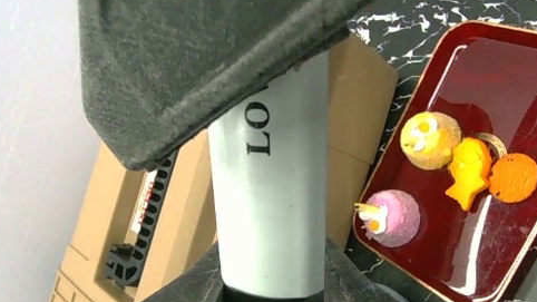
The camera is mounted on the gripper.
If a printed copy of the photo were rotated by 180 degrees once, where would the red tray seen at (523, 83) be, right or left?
left
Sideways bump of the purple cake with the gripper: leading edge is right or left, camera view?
right
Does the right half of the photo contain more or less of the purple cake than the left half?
more
